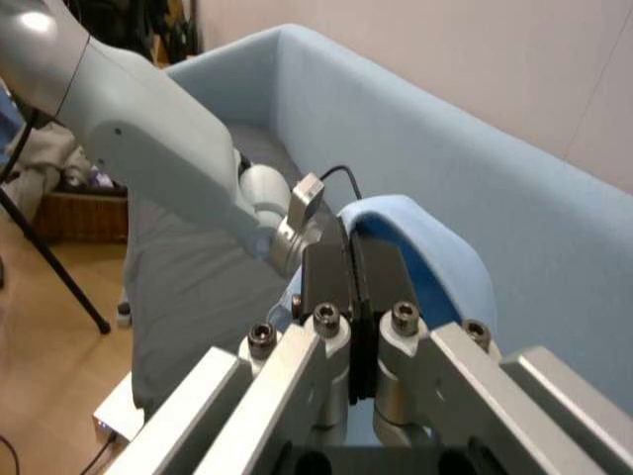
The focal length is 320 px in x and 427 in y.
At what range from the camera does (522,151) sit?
2.079 feet

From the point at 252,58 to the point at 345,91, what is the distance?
0.567 metres

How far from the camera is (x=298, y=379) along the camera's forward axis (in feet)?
0.231

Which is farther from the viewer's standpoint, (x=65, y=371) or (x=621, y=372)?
(x=65, y=371)

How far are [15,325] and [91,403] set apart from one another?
0.431 m

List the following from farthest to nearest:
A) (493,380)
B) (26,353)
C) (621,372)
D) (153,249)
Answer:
(26,353) > (153,249) > (621,372) > (493,380)

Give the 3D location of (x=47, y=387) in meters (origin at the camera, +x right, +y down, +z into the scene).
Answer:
(-0.862, 0.361, 1.035)

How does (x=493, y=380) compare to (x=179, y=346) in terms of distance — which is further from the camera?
(x=179, y=346)

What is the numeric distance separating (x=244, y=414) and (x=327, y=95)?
3.769ft

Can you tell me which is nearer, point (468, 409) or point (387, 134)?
point (468, 409)

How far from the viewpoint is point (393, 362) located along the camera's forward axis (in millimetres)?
90

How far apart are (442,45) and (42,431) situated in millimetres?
1416

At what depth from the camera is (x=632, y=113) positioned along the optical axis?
532 millimetres

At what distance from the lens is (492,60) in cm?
73.3

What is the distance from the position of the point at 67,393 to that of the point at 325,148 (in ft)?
3.443

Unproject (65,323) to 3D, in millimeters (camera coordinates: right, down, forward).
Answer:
(-919, 234, 1183)

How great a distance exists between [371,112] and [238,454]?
958mm

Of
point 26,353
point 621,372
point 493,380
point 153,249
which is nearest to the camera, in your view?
point 493,380

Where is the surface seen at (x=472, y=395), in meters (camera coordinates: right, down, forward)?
(0.033, 0.024, 0.067)

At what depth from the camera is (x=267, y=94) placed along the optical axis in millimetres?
1489

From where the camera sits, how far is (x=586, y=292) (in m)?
0.504

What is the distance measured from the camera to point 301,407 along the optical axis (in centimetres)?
7.3

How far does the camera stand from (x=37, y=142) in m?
1.267
